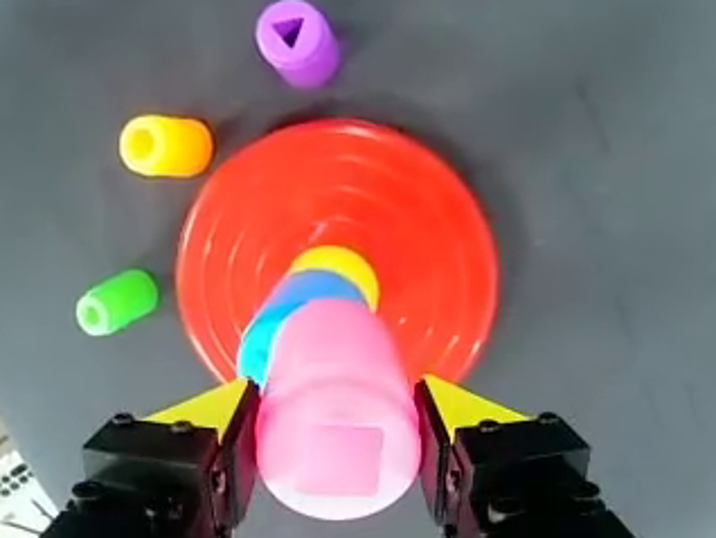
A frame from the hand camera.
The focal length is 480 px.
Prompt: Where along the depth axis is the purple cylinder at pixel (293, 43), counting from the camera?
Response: around 19.6 cm

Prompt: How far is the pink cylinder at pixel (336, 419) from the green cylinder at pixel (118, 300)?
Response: around 19.1 cm

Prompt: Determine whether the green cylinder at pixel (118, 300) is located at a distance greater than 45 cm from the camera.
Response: no

